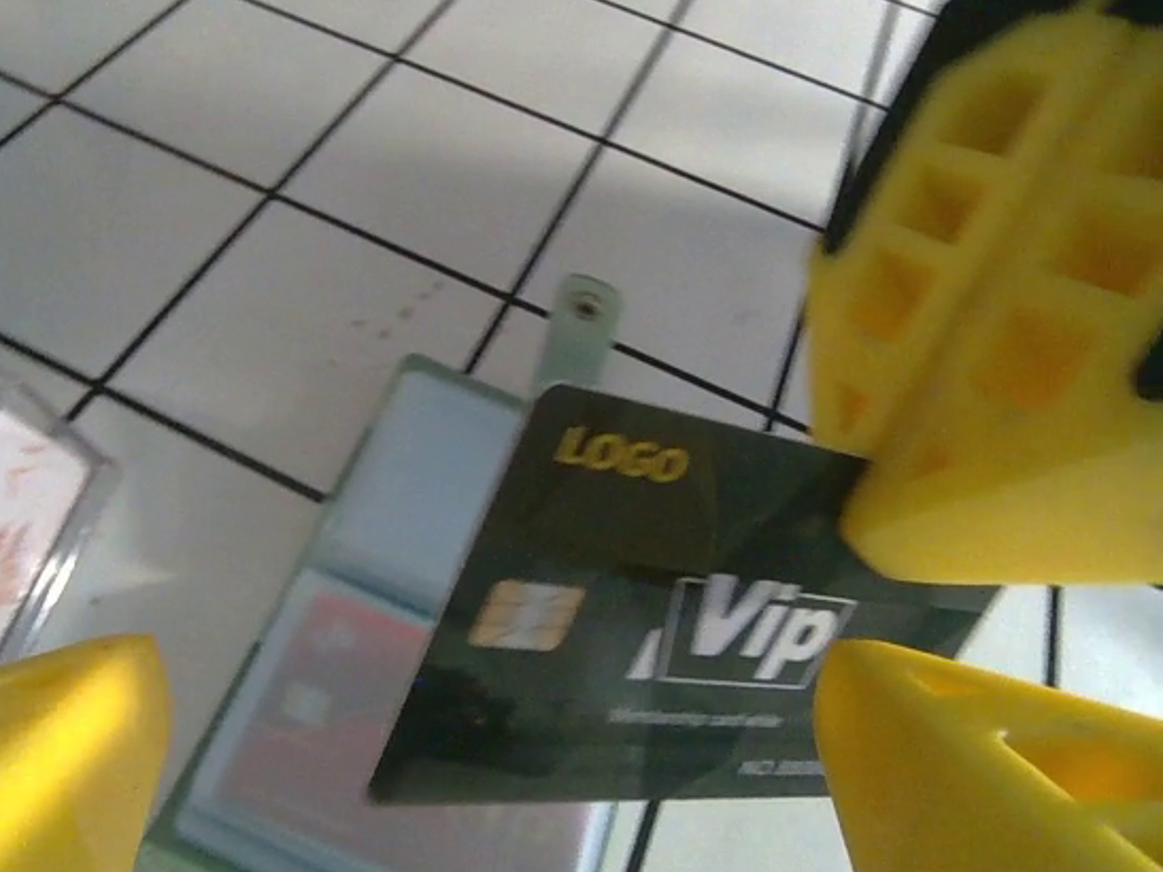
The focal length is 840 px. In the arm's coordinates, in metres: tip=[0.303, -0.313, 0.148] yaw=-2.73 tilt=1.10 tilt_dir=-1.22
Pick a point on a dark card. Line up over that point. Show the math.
Dark card: pixel (653, 651)
Going straight down, the gripper lands at: (491, 683)
Gap right in the image ≈ 0.021 m
Gap up in the image ≈ 0.005 m
Image right, in the arm's axes = (cos(yaw), sin(yaw)) = (cos(-2.73), sin(-2.73)) = (-0.916, -0.400)
Image up, in the arm's axes = (-sin(yaw), cos(yaw)) = (0.400, -0.916)
Move = gap right × image right + gap up × image up = 0.021 × (-0.916, -0.400) + 0.005 × (0.400, -0.916) = (-0.017, -0.013) m
Target = tip + move = (0.303, -0.313) + (-0.017, -0.013) = (0.286, -0.326) m
Distance to move = √((-0.017)² + (-0.013)²) = 0.021 m
Lined up before the move (within 0.02 m)? 0.021 ≥ 0.02, so no
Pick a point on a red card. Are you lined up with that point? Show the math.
Red card: pixel (302, 724)
Going straight down, the gripper lands at: (491, 683)
Gap right in the image ≈ -0.030 m
Gap up in the image ≈ 0.025 m (as if seen from straight overhead; perspective puts the point's pixel below the landing spot)
Image right, in the arm's axes = (cos(yaw), sin(yaw)) = (cos(-2.73), sin(-2.73)) = (-0.916, -0.400)
Image up, in the arm's axes = (-sin(yaw), cos(yaw)) = (0.400, -0.916)
Move = gap right × image right + gap up × image up = -0.030 × (-0.916, -0.400) + 0.025 × (0.400, -0.916) = (0.037, -0.011) m
Target = tip + move = (0.303, -0.313) + (0.037, -0.011) = (0.340, -0.324) m
Distance to move = √(0.037² + (-0.011)²) = 0.039 m
Lined up (within 0.02 m)? 0.039 ≥ 0.02, so no
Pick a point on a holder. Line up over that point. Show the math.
Holder: pixel (409, 479)
Going straight down, the gripper lands at: (491, 683)
Gap right in the image ≈ -0.007 m
Gap up in the image ≈ 0.091 m
Image right, in the arm's axes = (cos(yaw), sin(yaw)) = (cos(-2.73), sin(-2.73)) = (-0.916, -0.400)
Image up, in the arm's axes = (-sin(yaw), cos(yaw)) = (0.400, -0.916)
Move = gap right × image right + gap up × image up = -0.007 × (-0.916, -0.400) + 0.091 × (0.400, -0.916) = (0.043, -0.081) m
Target = tip + move = (0.303, -0.313) + (0.043, -0.081) = (0.346, -0.394) m
Distance to move = √(0.043² + (-0.081)²) = 0.092 m
Lined up before the move (within 0.02 m)? 0.092 ≥ 0.02, so no
